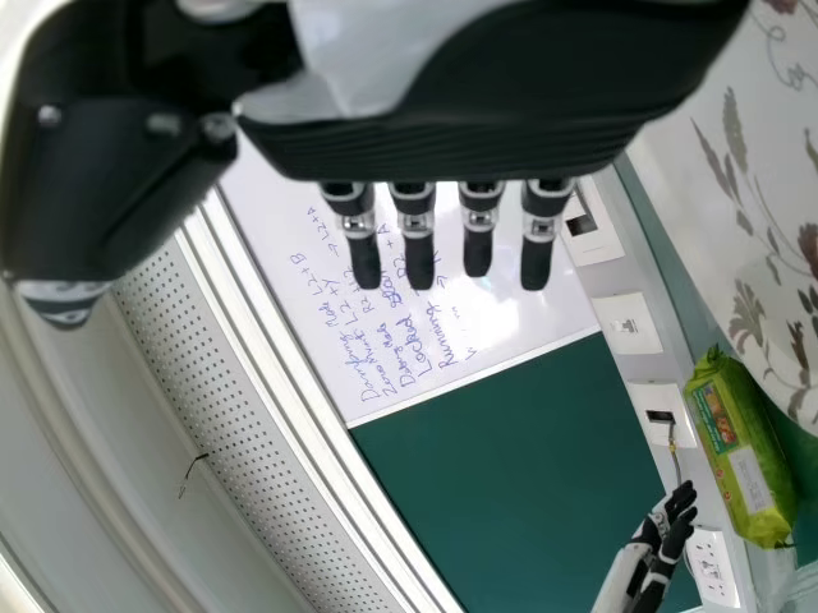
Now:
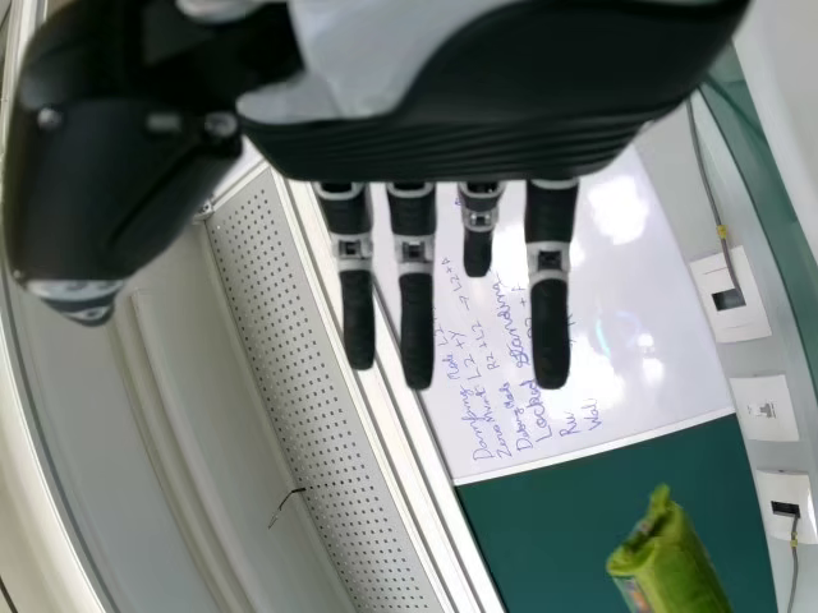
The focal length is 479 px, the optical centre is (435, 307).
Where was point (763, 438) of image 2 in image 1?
[629, 352]
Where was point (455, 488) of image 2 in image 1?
[349, 431]
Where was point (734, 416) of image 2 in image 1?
[600, 334]
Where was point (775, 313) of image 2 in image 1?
[627, 235]
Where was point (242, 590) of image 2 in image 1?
[166, 565]
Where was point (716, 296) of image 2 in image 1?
[570, 223]
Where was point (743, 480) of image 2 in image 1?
[617, 392]
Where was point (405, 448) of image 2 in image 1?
[296, 400]
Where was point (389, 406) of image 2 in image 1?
[274, 361]
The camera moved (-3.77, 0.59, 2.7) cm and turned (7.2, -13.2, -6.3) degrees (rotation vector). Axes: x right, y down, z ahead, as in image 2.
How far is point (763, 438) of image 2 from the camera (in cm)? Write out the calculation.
Same point in image 1: (629, 352)
Lens distortion: too large to triangulate
Depth by eye ≈ 67.4 cm
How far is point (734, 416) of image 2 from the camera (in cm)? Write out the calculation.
Same point in image 1: (600, 334)
Lens distortion: too large to triangulate
Depth by eye ≈ 76.0 cm
